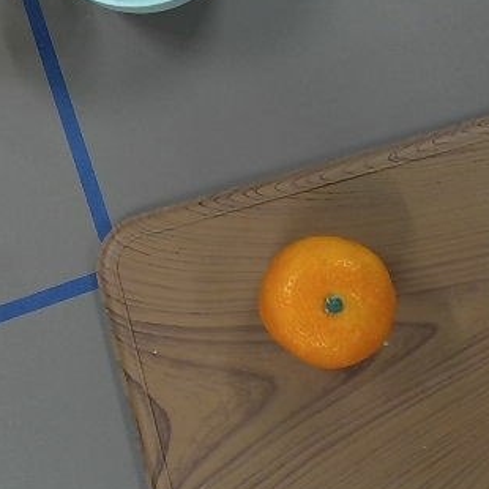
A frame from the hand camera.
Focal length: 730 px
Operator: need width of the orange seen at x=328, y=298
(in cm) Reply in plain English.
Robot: I'd estimate 7 cm.
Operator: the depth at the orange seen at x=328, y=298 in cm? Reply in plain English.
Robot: About 37 cm from the camera.
